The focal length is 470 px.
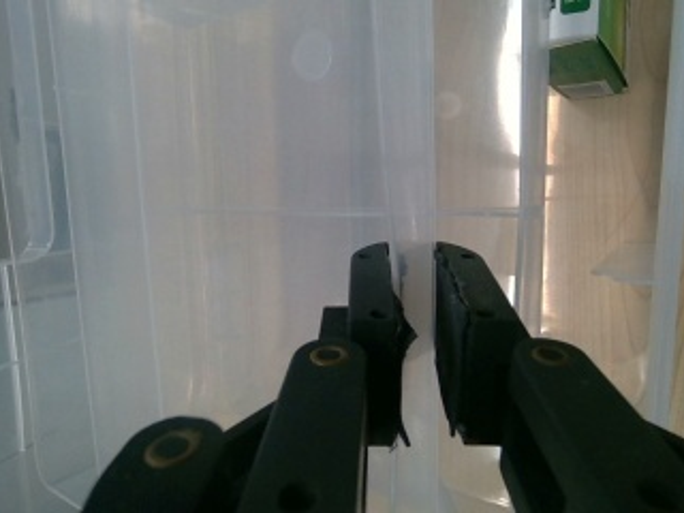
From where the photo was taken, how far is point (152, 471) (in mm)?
55

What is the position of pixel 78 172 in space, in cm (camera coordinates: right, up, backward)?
(-15.1, 4.9, -27.3)

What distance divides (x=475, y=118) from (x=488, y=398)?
20.9 cm

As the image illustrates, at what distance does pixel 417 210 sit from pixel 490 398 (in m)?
0.05

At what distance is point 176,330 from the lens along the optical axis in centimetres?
25.5

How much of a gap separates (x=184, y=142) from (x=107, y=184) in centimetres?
6.3

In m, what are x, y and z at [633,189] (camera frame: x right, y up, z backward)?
(0.139, 0.032, -0.212)

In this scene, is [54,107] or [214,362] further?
[54,107]

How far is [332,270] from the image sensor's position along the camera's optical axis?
0.650 feet

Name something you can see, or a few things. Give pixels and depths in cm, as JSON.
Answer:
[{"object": "carton", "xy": [584, 48], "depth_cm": 14.4}]

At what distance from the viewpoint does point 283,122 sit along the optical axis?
0.665 ft

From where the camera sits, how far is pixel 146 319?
0.867 ft

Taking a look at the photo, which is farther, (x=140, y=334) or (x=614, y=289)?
(x=140, y=334)

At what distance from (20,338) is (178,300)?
0.15 meters

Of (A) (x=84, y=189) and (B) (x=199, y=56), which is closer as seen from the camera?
(B) (x=199, y=56)

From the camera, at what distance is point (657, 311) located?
0.678 feet

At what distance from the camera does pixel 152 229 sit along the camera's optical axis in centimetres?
25.1

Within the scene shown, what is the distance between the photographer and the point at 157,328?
261mm
